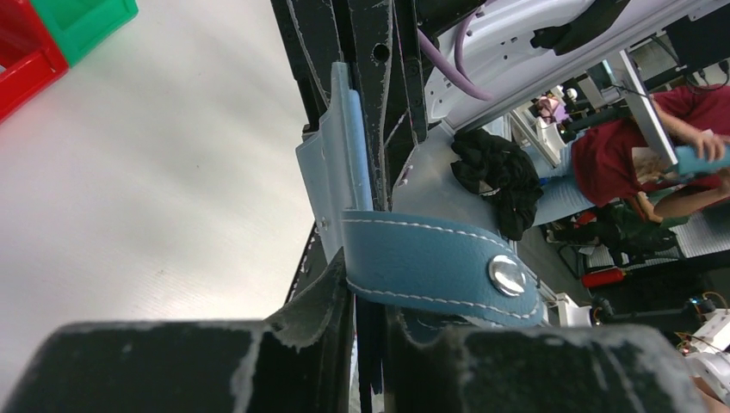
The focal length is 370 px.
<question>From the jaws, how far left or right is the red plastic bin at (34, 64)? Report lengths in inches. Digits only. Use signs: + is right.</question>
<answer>-11.5</answer>
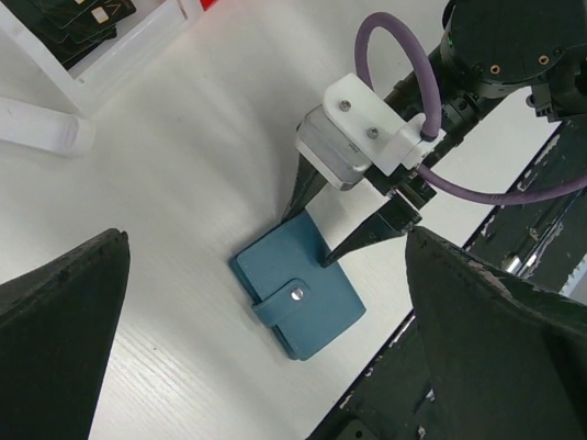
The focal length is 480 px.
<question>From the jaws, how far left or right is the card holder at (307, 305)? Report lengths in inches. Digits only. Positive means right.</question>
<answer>1.2</answer>
